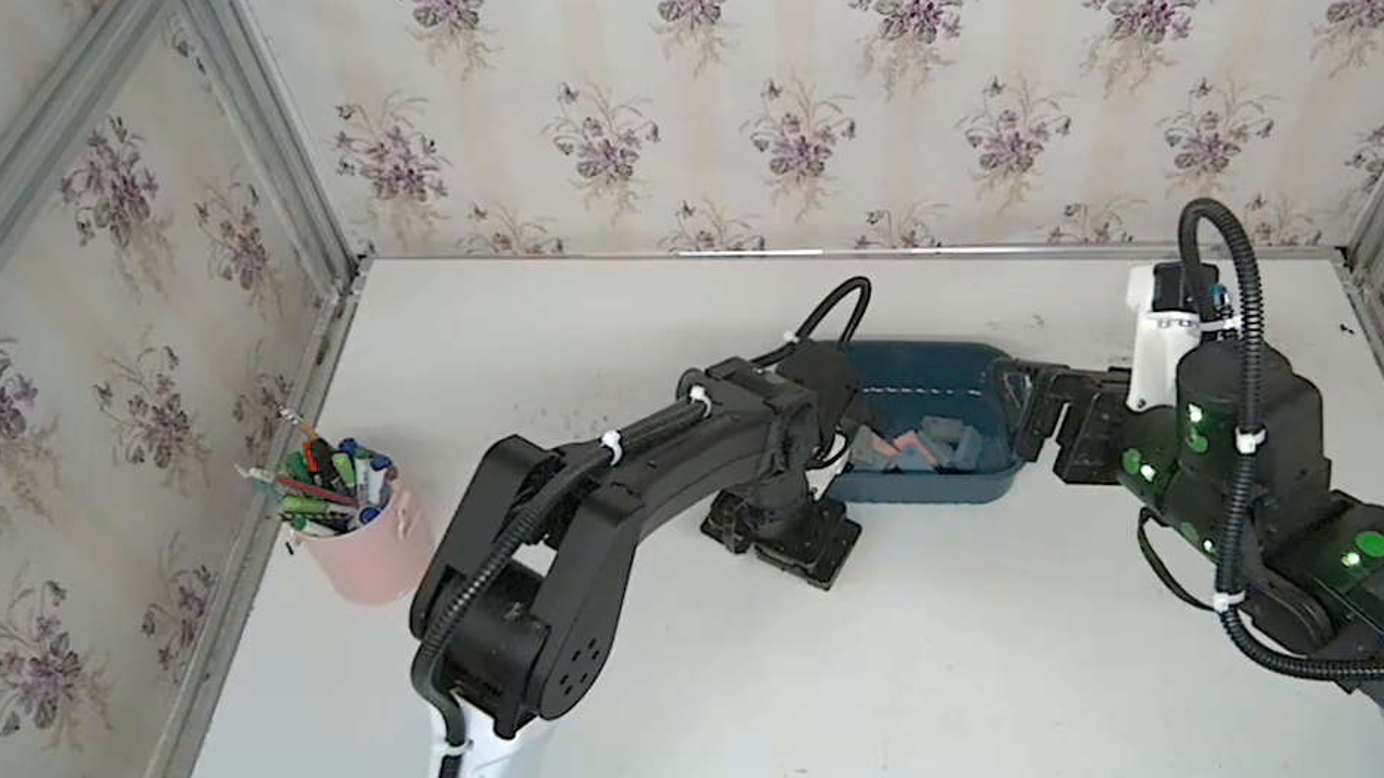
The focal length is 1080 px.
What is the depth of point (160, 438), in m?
0.94
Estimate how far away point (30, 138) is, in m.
0.75
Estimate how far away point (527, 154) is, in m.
1.15
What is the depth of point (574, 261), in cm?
123.8
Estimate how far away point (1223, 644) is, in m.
0.55
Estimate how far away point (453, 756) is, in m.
0.57
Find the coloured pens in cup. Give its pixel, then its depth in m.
(327, 487), 0.902 m
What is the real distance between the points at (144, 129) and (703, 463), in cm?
60.7
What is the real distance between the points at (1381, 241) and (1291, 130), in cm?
18.3
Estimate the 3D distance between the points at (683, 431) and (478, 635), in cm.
16.7
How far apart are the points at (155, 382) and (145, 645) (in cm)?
22.4
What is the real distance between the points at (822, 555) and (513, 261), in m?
0.58
